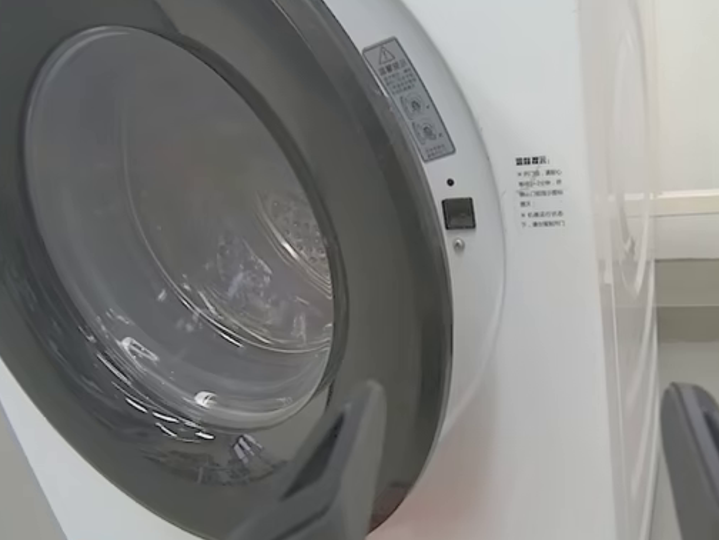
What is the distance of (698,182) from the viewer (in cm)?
134.3

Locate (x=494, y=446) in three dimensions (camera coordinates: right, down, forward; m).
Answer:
(0.102, 0.137, 0.532)

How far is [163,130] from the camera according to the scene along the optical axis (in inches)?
23.38

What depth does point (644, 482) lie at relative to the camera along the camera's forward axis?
707 mm

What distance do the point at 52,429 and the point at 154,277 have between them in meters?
0.20

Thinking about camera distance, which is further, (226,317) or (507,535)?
(226,317)

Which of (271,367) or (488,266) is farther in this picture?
(271,367)

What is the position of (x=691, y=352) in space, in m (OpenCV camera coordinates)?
(0.592, 0.144, 1.184)

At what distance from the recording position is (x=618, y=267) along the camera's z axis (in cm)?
52.7

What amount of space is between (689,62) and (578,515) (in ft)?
3.51

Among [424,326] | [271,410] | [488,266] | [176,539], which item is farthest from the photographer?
[176,539]

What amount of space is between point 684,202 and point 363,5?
102.7 centimetres

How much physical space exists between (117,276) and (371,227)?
1.122 ft

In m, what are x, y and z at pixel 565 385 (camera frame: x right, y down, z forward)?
(0.146, 0.082, 0.488)

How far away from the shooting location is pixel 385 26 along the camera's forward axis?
48.0 centimetres

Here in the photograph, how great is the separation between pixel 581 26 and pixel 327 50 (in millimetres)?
148

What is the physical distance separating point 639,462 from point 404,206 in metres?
0.42

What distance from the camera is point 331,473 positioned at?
0.296 ft

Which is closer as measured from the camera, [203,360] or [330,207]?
[330,207]

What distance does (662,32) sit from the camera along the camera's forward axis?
1.29 m

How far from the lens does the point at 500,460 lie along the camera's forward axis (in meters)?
0.53

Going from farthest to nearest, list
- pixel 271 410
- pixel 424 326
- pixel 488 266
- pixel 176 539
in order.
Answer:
1. pixel 176 539
2. pixel 271 410
3. pixel 488 266
4. pixel 424 326

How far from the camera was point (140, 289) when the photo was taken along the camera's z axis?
0.69 metres
